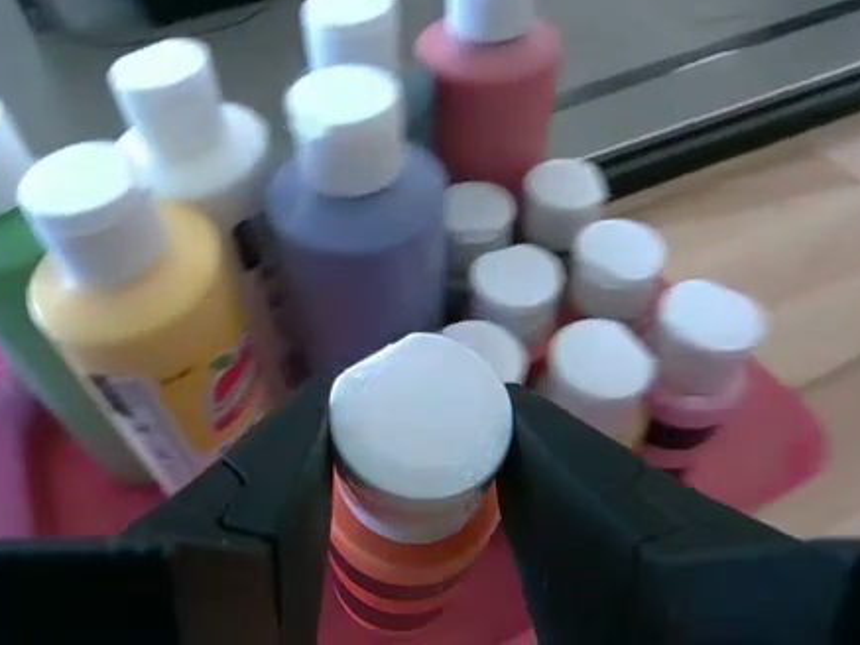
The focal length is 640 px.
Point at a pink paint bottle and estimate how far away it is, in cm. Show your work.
Location: (491, 52)
Edges: (415, 49), (558, 74)
Span in the image = sqrt((558 - 415)**2 + (74 - 49)**2) = 145 px
Physical span ~ 4.9 cm
Distance = focal length * physical span / span in the image = 640 * 4.9 / 145 = 21.6 cm
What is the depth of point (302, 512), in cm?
7.4
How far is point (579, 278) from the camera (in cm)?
20.5
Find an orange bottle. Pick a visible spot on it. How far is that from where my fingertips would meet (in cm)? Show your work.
Where the fingertips would meet: at (413, 408), depth ~ 11.0 cm
Orange bottle: at (136, 307), depth ~ 15.2 cm
Forward = object depth - fingertip depth = 15.2 - 11.0 = 4.2 cm
Right of the fingertips ~ -6.2 cm
Down from the fingertips ~ -1.6 cm
Straight-line distance = sqrt(forward**2 + right**2 + down**2) = sqrt(4.2**2 + (-6.2)**2 + (-1.6)**2) = 7.7 cm
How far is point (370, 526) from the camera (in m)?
0.101
